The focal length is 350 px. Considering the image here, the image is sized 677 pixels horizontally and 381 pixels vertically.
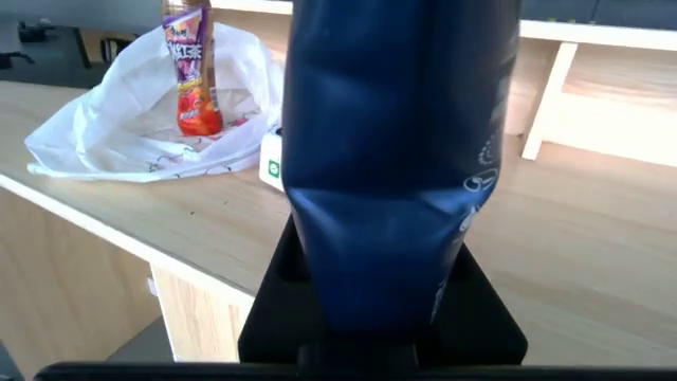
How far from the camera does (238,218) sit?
1.071 feet

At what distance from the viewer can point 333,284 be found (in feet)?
0.205

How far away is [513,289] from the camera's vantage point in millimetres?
268

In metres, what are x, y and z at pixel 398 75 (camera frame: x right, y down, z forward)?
(0.008, -0.015, 0.046)

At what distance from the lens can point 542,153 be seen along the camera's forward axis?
511 mm

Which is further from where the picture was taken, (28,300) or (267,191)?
(28,300)

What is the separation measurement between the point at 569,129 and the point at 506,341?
56.9 centimetres

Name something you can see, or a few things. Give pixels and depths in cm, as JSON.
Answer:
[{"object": "tube", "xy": [402, 159], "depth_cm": 5.1}]

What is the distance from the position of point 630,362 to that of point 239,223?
0.992 ft

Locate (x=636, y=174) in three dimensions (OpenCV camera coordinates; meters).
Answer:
(0.403, -0.019, 0.470)

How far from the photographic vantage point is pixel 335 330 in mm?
68

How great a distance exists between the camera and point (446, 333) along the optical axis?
67mm

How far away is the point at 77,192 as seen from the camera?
350 millimetres

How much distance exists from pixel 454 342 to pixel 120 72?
0.555 meters

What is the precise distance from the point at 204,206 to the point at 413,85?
0.326 m

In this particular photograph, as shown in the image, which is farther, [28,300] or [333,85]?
[28,300]

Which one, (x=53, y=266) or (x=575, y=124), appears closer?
(x=575, y=124)

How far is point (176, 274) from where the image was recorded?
0.266m
